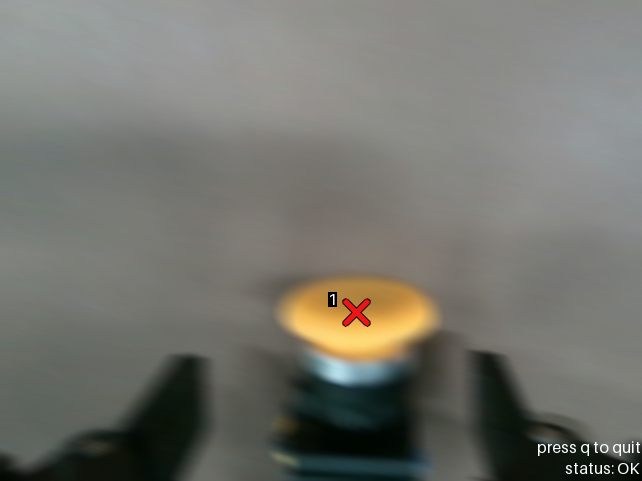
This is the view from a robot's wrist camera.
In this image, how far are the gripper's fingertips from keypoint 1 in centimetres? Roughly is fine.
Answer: 3 cm.
